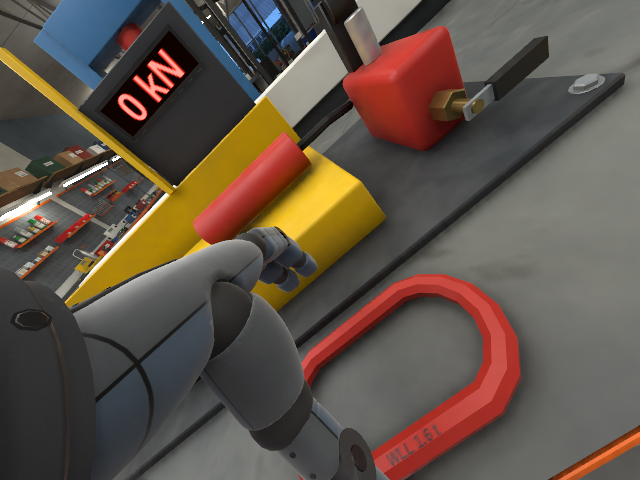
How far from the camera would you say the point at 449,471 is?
0.129m

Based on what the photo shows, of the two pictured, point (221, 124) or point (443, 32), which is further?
point (221, 124)

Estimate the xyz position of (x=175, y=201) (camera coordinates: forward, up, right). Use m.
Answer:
(0.412, 0.067, -0.253)

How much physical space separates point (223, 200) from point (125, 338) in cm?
27.7

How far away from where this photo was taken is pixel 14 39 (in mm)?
3290

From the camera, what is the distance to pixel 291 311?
0.266m

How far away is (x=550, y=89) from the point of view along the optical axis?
22.4cm

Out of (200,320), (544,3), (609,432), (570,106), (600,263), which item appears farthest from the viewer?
(544,3)

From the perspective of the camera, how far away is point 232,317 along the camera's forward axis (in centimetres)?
6.6

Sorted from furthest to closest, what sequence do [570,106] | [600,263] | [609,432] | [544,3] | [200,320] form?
[544,3] → [570,106] → [600,263] → [609,432] → [200,320]

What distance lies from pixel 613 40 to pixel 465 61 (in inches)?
7.15

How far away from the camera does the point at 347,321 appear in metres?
0.206

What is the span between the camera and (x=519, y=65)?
202mm

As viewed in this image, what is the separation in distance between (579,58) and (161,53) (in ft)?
1.629

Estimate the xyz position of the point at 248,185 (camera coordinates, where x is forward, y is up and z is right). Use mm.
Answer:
(291, 68, -89)

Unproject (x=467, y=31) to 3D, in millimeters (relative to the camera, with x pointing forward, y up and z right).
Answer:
(433, 384, 272)

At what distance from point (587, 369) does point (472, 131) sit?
23.0cm

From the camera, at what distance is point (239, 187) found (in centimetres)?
29.4

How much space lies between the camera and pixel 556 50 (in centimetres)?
26.6

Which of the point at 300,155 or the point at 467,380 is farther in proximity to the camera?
the point at 300,155

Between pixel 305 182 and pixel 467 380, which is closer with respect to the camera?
pixel 467 380

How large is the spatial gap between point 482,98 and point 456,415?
0.248m

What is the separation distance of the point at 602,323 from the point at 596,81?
20.3 cm
